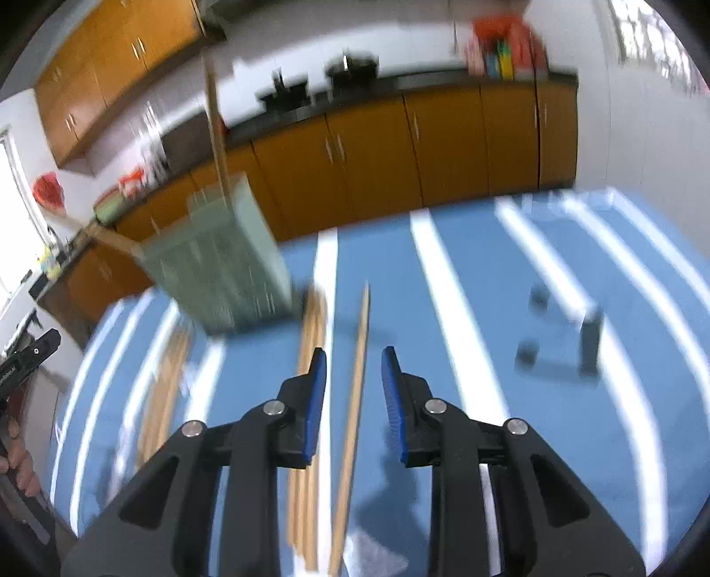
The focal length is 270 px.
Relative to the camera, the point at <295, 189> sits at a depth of 131.4 centimeters.
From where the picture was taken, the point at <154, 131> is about 136.3 centimeters away.
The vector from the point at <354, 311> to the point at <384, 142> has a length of 117.7 centimeters.
